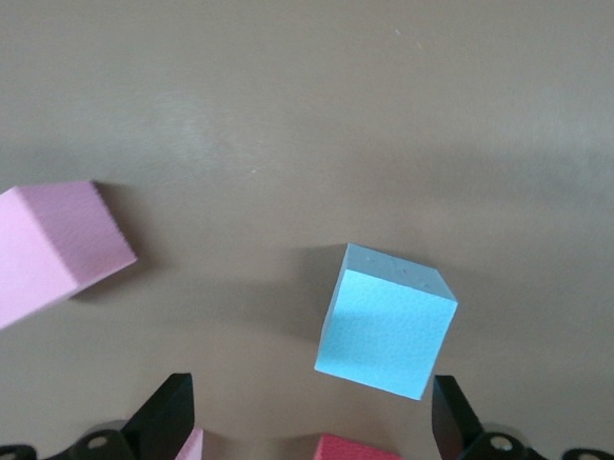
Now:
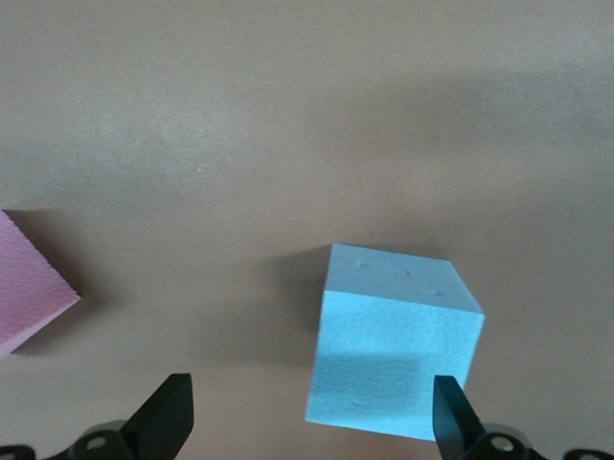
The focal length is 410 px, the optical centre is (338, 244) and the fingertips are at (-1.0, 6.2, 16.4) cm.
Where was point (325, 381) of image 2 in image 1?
[335, 339]
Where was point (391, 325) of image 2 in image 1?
[389, 302]
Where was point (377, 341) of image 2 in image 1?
[377, 313]
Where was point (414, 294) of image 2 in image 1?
[408, 282]
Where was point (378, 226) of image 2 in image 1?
[386, 236]
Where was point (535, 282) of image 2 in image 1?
[500, 295]
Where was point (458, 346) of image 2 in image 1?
[436, 324]
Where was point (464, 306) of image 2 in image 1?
[444, 296]
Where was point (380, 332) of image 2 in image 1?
[381, 306]
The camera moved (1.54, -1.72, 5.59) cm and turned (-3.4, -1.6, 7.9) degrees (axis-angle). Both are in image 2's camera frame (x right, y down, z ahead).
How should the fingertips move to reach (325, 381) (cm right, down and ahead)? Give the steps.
Same point in image 1: (335, 339)
Lens distortion: small
Without the rotation = (335, 339) rotated by (3.4, 1.6, -7.9) degrees = (358, 313)
Shift in y = 313 - 381 = -68 px
Pixels from centre = 313 - 244 = 69 px
Depth = (focal length · move down - pixels from centre · move ahead) / shift = (410 · (-1.72) - 69 · 5.59) / (-68) = (-705.2 - 385.71) / (-68) = -1090.91 / (-68) = 16.0 cm
Right of the camera = (x - centre x) · depth / focal length = (325 - 338) · 16.0 / 410 = -0.5 cm
Down from the camera = (y - centre y) · depth / focal length = (381 - 244) · 16.0 / 410 = 5.3 cm
From the fingertips = (right, down, depth) - fingertips = (-0.5, 5.3, 16.0) - (-1.0, 6.2, 16.4) = (0.5, -0.9, -0.4) cm
If I closed now, would that point be between the fingertips? yes
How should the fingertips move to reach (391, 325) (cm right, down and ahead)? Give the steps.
Same point in image 1: (389, 302)
Lens distortion: small
Without the rotation = (389, 302) rotated by (3.4, 1.6, -7.9) degrees = (406, 269)
Shift in y = 269 - 325 = -56 px
Pixels from centre = 269 - 244 = 25 px
Depth = (focal length · move down - pixels from centre · move ahead) / shift = (410 · (-1.72) - 25 · 5.59) / (-56) = (-705.2 - 139.75) / (-56) = -844.95 / (-56) = 15.1 cm
Right of the camera = (x - centre x) · depth / focal length = (391 - 338) · 15.1 / 410 = 2.0 cm
Down from the camera = (y - centre y) · depth / focal length = (325 - 244) · 15.1 / 410 = 3.0 cm
From the fingertips = (right, down, depth) - fingertips = (2.0, 3.0, 15.1) - (-1.0, 6.2, 16.4) = (3.0, -3.2, -1.3) cm
If I closed now, would that point be between the fingertips? no
